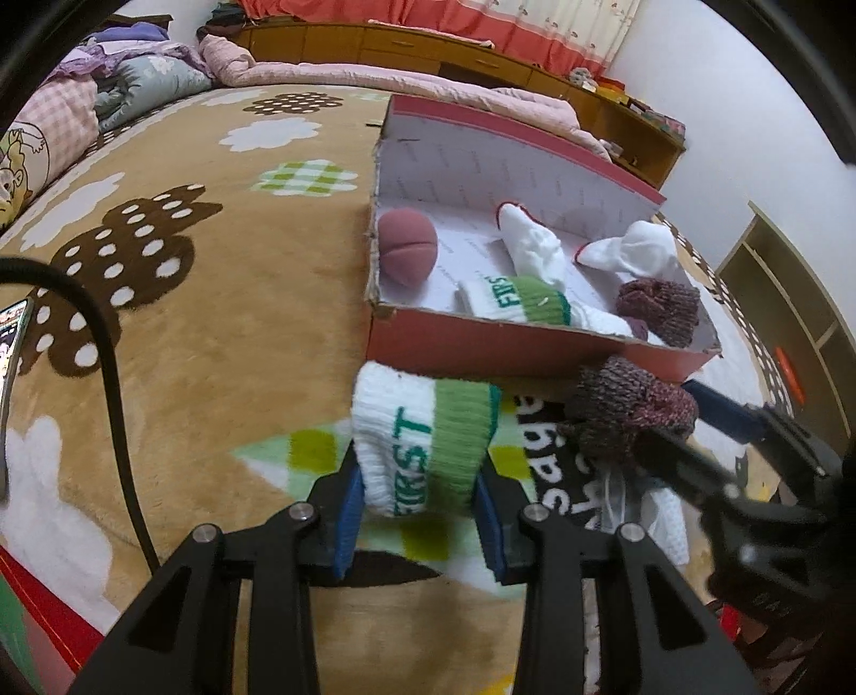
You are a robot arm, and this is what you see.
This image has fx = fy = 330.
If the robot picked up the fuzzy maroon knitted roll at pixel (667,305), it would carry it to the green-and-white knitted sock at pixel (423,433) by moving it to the left in the frame.
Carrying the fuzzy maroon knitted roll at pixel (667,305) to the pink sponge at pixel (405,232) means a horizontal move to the left in the frame.
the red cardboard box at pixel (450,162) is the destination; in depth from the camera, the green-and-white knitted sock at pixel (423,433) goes farther
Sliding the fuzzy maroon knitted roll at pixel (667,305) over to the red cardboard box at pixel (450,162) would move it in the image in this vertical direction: up.
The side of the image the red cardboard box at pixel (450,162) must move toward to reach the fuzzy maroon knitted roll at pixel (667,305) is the right.
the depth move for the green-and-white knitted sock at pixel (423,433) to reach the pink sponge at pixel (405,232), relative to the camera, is farther
